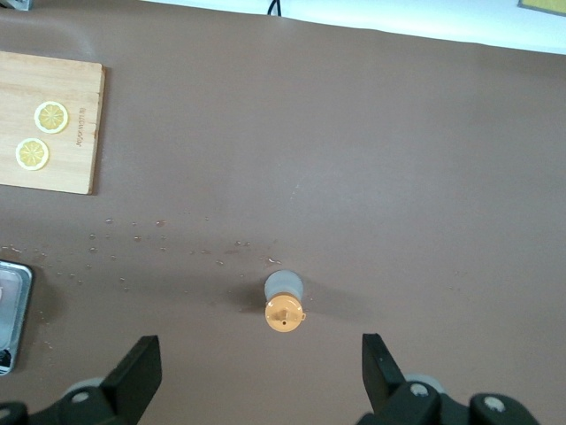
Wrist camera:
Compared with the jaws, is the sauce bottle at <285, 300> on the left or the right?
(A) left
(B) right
B
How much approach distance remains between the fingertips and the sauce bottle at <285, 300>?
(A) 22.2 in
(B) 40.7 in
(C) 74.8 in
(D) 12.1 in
D
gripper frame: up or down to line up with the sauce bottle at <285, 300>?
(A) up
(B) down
B
